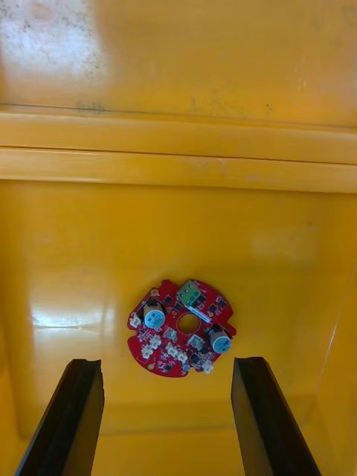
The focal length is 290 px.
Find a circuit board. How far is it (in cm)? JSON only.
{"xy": [181, 328], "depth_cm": 24.9}
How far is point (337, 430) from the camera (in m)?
0.280
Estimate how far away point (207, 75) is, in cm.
18.9
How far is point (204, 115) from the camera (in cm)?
19.7
